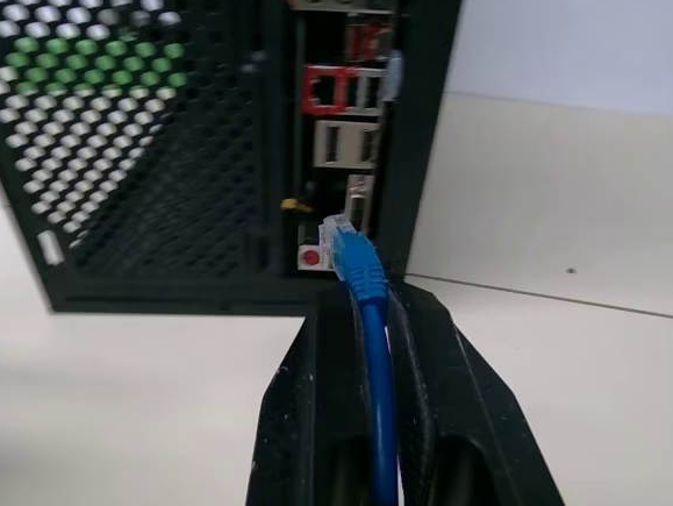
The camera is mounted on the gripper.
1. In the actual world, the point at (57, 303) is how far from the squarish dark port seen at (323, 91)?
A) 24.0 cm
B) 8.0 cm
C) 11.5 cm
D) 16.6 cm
D
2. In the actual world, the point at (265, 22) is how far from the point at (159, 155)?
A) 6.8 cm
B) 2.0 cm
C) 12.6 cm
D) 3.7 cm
A
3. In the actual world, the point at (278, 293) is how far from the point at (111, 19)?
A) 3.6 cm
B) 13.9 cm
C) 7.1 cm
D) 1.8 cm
B
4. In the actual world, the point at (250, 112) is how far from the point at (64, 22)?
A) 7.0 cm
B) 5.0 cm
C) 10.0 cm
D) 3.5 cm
A
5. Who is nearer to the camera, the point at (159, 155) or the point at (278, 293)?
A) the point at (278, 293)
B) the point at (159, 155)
B
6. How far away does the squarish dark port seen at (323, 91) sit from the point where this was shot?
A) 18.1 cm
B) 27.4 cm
A
